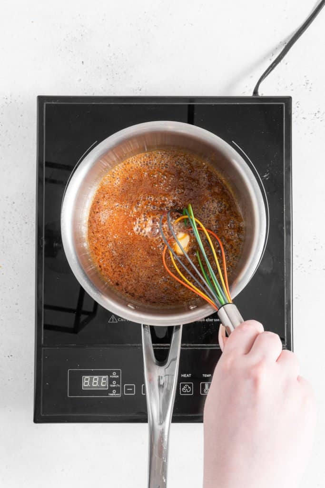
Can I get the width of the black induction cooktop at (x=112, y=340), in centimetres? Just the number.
27.7
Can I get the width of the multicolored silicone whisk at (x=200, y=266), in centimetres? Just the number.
5.5
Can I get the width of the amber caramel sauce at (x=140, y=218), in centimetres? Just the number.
15.4
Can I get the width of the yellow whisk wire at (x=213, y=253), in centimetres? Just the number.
4.4
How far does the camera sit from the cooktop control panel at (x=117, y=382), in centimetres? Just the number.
59.6
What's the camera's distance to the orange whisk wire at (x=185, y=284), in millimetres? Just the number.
547
